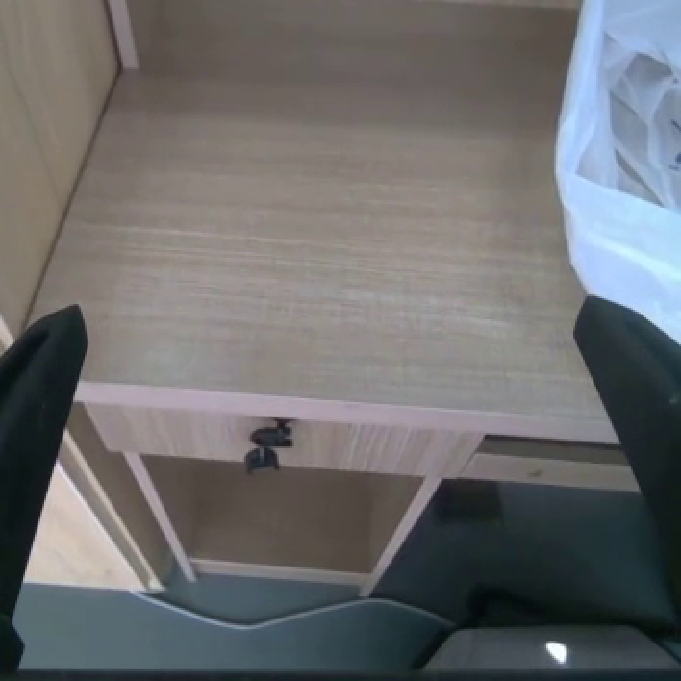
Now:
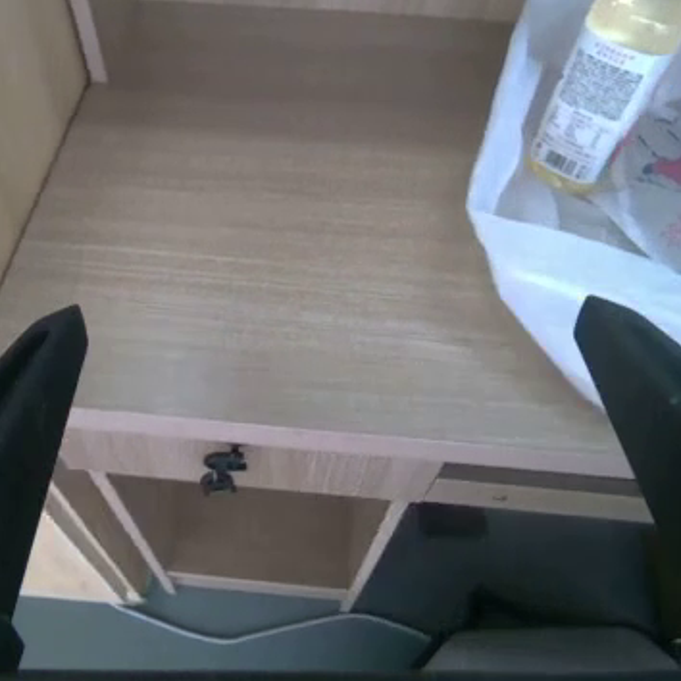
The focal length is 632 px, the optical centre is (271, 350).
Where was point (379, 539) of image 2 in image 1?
[408, 521]
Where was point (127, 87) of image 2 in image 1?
[159, 73]
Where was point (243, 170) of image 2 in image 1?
[279, 153]
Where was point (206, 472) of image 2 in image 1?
[252, 449]
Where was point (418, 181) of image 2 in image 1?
[452, 164]
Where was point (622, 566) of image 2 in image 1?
[637, 550]
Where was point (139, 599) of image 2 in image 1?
[160, 587]
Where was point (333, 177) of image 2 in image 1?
[368, 160]
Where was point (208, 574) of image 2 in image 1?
[230, 560]
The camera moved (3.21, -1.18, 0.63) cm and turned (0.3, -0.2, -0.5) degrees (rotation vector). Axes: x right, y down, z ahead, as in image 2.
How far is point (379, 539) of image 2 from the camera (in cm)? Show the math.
In image 1: (408, 521)
Lens distortion: small
With the camera's turn undone = (408, 521) rotated by (-0.3, 0.2, 0.5) degrees = (409, 526)
Parallax in x = 409 - 379 = 30 px
Pixels from centre = 409 - 271 = 138 px
Depth = (focal length · move right - pixels from centre · move ahead) / parallax = (632 · 3.21 - 138 · 0.63) / 30 = (2028.72 - 86.94) / 30 = 1941.78 / 30 = 64.7 cm
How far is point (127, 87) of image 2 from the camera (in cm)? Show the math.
In image 1: (159, 73)
Lens distortion: small
With the camera's turn undone = (159, 73) rotated by (-0.3, 0.2, 0.5) degrees = (164, 76)
Parallax in x = 164 - 127 = 37 px
Pixels from centre = 164 - 271 = -107 px
Depth = (focal length · move right - pixels from centre · move ahead) / parallax = (632 · 3.21 - (-107) · 0.63) / 37 = (2028.72 - (-67.41)) / 37 = 2096.13 / 37 = 56.7 cm
